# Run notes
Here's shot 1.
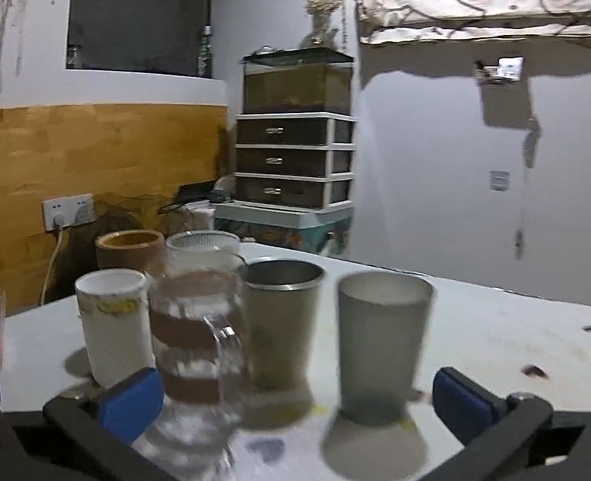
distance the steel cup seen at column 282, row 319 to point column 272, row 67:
111.1 cm
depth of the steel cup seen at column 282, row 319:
35.1 cm
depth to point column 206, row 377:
29.6 cm
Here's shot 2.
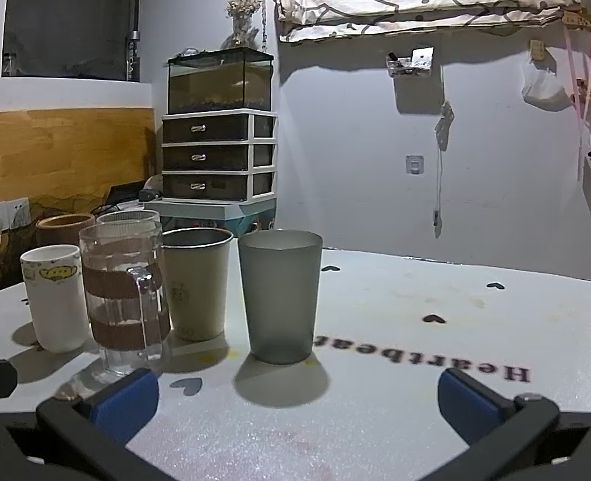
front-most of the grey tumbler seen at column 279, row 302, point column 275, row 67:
The grey tumbler seen at column 279, row 302
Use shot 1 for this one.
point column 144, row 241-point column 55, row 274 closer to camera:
Point column 144, row 241
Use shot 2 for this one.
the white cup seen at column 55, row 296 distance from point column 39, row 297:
1.8 cm
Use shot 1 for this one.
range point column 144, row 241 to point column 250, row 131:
92.6 cm
